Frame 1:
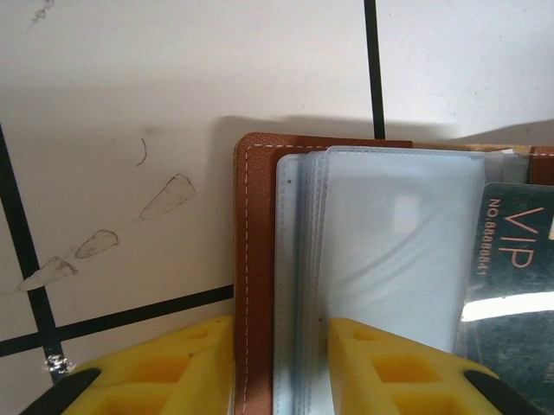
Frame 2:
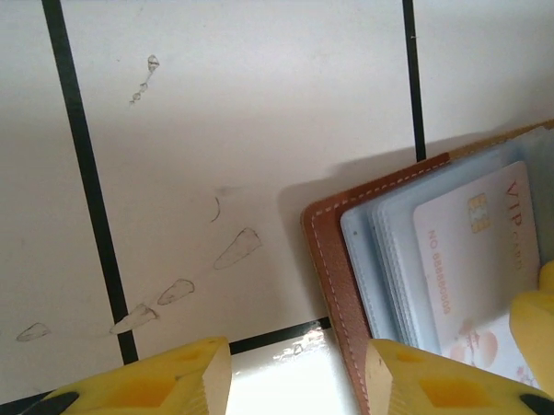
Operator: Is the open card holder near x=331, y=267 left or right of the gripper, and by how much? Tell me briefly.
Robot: That's 0.4 inches to the right.
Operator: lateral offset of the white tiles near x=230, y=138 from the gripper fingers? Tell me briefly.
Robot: Estimate: 0.8 inches to the left.
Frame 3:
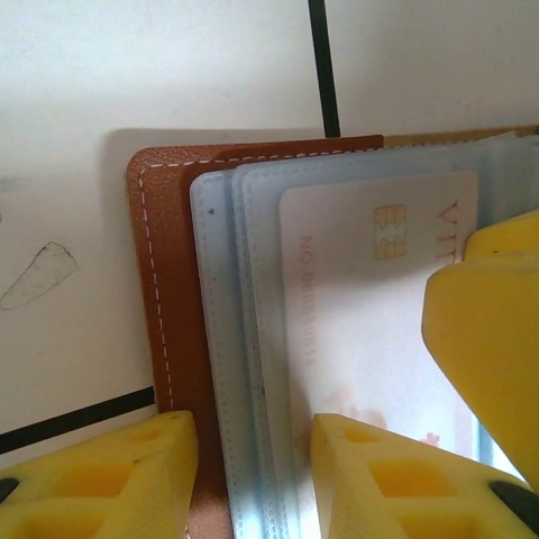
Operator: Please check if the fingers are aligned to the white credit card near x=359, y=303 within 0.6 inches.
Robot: no
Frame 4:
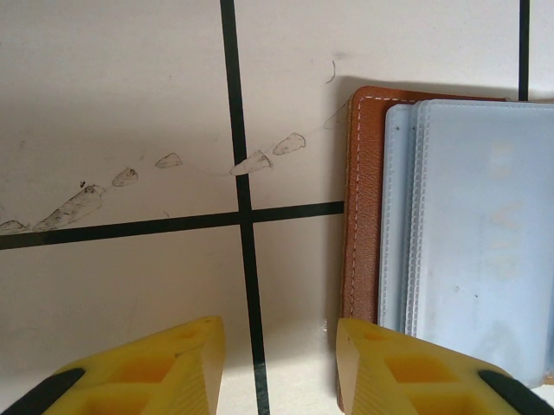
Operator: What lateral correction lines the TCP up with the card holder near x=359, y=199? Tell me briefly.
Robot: It comes to 1.0 inches to the right.
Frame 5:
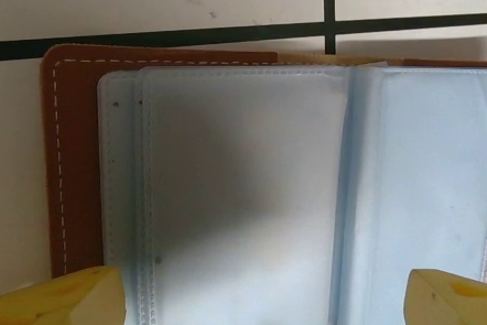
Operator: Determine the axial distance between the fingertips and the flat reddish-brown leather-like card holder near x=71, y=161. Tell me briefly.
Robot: Roughly 0.5 inches ahead of the tips.
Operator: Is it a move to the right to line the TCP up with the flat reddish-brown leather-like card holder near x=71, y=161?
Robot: no
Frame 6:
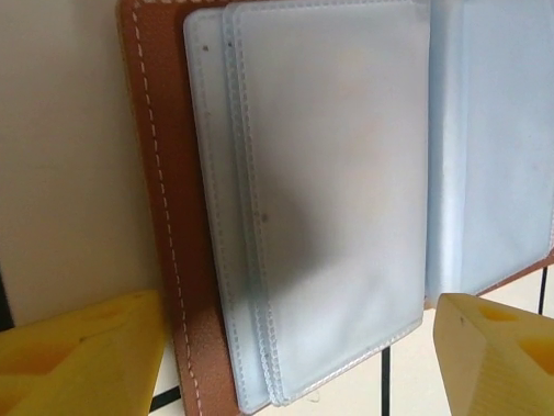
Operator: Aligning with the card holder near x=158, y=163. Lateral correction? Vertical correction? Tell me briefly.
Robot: Shift it 1.1 inches to the left and 1.3 inches up.
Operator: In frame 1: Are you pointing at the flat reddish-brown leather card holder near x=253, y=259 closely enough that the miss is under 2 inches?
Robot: yes
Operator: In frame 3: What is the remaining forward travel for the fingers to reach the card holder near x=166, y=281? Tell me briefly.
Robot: About 0.3 inches.
